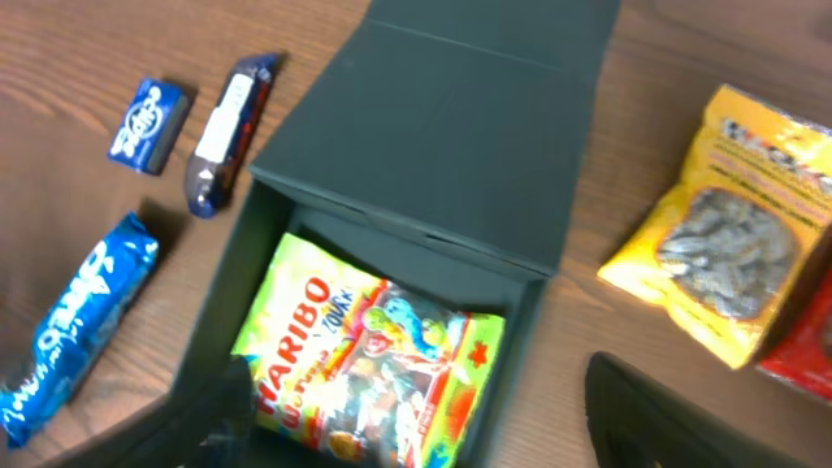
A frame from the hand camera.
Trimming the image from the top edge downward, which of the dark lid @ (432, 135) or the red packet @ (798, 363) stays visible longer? the red packet
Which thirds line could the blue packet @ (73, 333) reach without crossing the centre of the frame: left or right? left
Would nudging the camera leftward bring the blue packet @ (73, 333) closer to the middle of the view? yes
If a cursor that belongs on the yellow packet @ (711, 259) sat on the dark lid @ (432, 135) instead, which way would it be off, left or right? left
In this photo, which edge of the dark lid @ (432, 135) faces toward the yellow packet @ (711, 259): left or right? right
